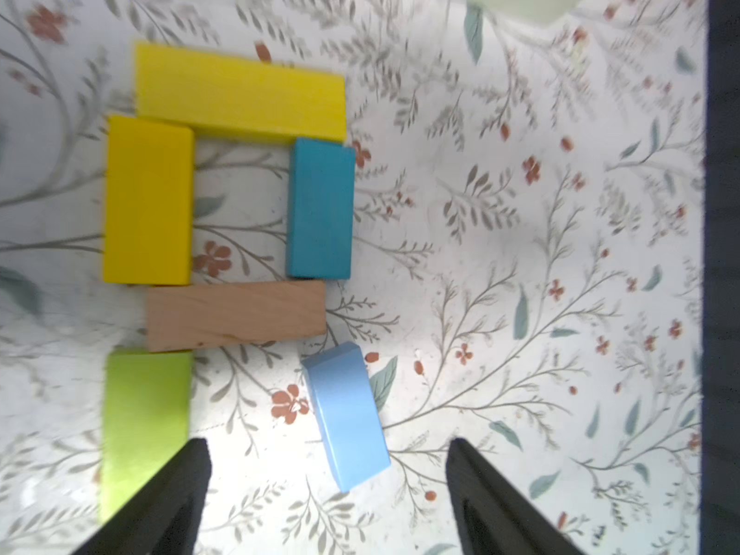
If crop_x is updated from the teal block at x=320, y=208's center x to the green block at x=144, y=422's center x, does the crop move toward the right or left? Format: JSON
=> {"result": "left"}
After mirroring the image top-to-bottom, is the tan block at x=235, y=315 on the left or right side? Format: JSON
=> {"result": "left"}
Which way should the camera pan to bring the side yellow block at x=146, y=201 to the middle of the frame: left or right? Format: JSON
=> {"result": "left"}
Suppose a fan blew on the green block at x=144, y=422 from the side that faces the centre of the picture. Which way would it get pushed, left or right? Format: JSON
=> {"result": "left"}
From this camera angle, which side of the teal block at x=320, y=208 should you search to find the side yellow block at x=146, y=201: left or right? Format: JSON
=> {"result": "left"}
